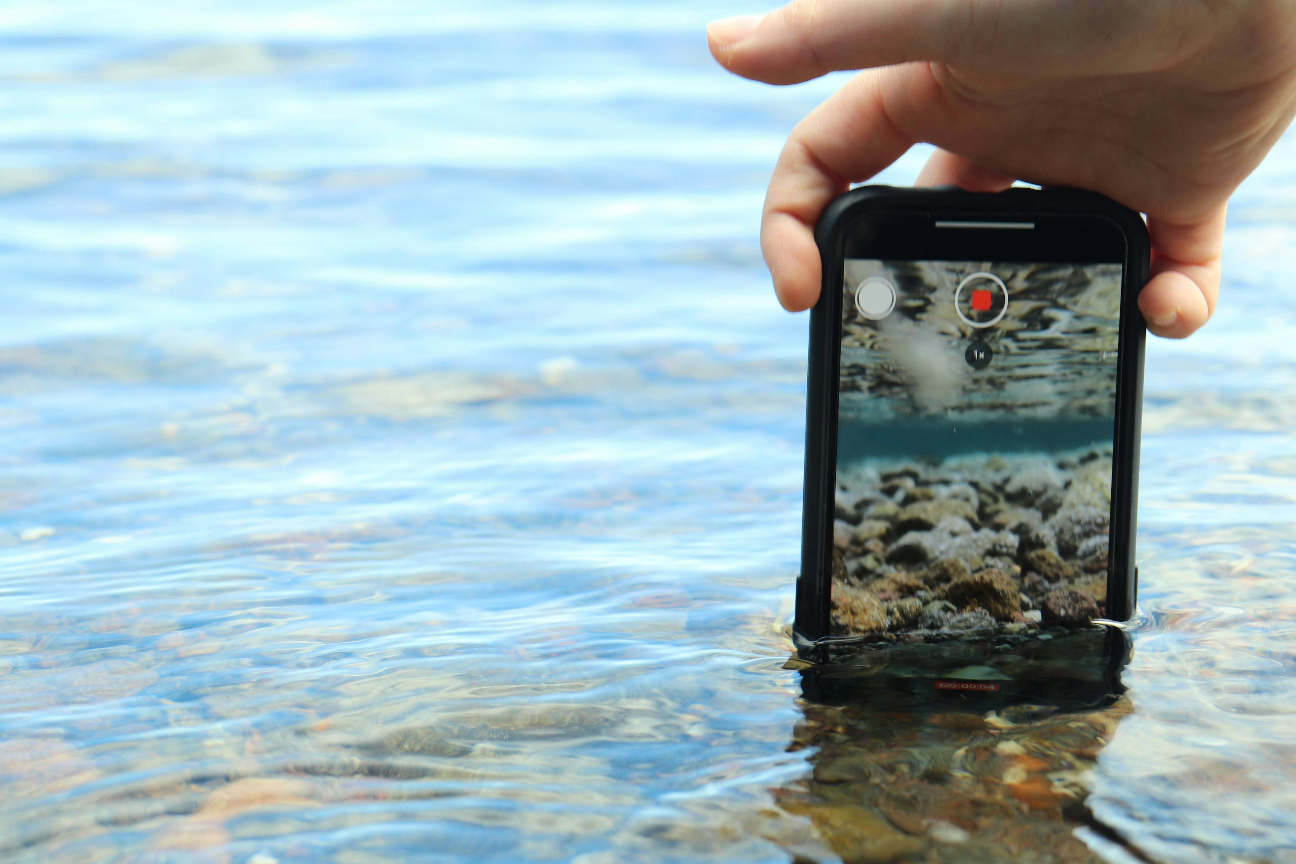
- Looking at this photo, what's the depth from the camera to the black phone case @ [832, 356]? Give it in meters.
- ~0.450 m.
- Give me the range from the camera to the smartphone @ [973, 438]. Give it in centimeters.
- ~45.5 cm.
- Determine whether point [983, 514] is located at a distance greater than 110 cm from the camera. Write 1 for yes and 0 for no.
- 0
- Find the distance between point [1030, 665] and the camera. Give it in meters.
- ~0.438 m.
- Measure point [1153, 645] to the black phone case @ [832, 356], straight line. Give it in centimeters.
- ~10.7 cm.
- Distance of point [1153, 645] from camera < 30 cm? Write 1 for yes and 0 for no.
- 0
